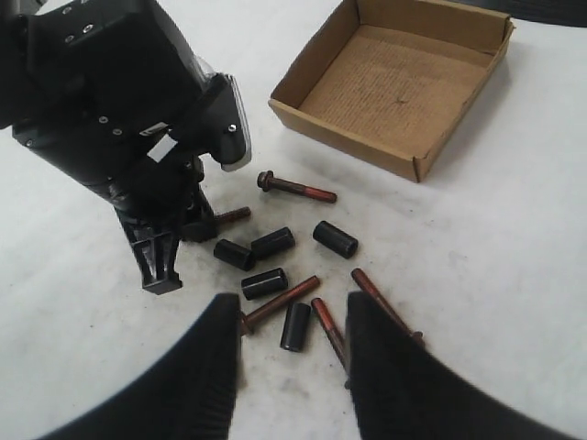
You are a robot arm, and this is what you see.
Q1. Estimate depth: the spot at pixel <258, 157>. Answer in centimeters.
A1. around 43.8 cm

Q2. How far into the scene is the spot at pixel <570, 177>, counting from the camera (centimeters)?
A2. around 33.6 cm

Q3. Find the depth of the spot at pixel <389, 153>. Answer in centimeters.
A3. around 35.3 cm

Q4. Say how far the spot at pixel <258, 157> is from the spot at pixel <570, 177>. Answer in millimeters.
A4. around 262 mm

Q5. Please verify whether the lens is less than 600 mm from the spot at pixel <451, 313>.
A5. yes

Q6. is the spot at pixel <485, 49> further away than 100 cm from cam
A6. no

